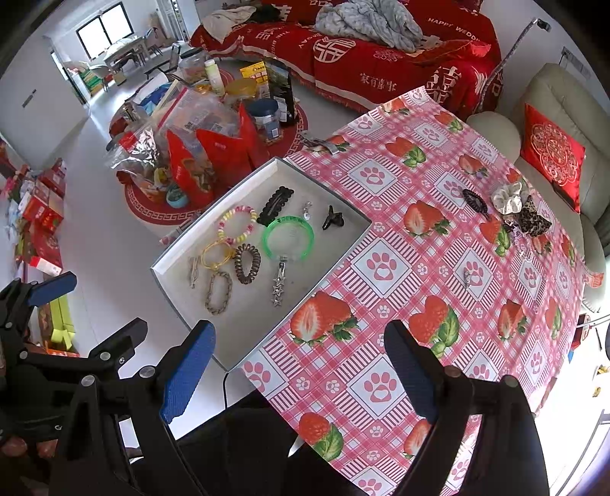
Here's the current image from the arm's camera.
distance from camera to the spot at (x=469, y=136)	443 mm
distance from camera to the spot at (x=254, y=383)	286 mm
distance from camera to the spot at (x=345, y=216)	362 mm
distance from camera to the spot at (x=208, y=182)	610 mm
